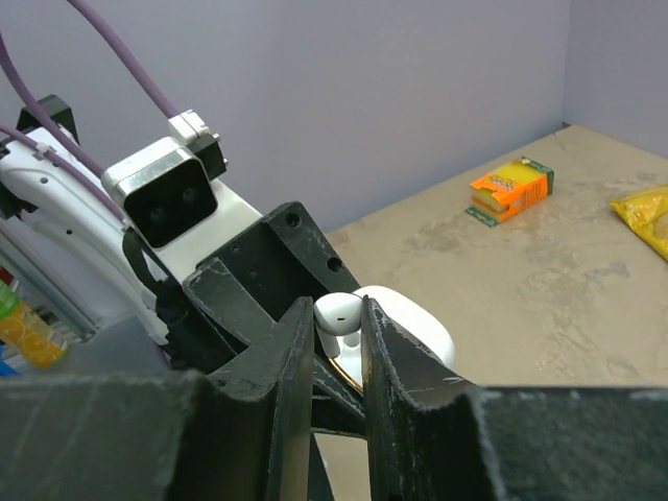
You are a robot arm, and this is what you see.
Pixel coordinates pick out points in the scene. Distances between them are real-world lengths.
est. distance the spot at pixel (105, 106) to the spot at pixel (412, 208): 20.7 inches
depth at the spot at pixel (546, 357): 19.0 inches
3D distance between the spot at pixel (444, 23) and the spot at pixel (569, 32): 10.8 inches
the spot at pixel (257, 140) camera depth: 26.9 inches
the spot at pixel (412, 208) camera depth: 30.6 inches
